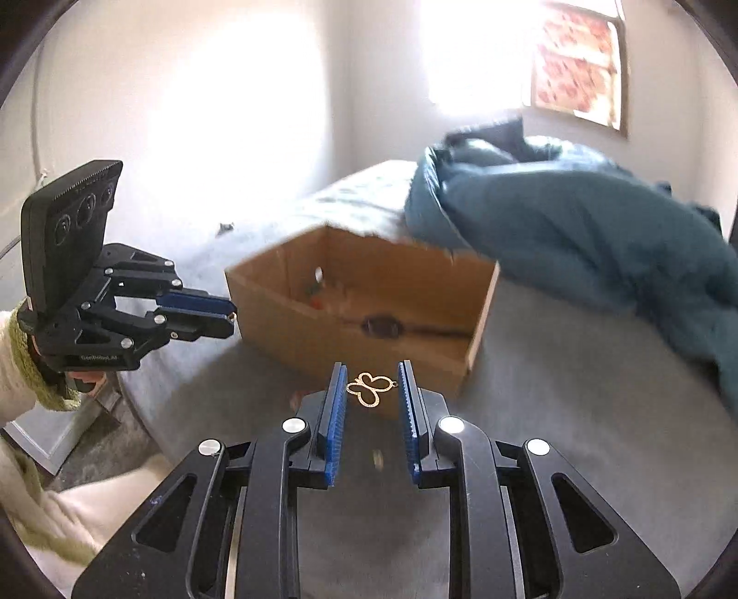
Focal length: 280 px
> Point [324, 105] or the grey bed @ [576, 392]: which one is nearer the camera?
Pretty sure it's the grey bed @ [576, 392].
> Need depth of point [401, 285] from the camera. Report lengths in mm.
464 mm or so.
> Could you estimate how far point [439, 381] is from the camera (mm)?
234 mm, roughly.
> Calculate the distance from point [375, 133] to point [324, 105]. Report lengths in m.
That's roughly 0.475 m.
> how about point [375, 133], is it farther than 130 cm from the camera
Yes.
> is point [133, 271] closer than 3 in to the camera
No.
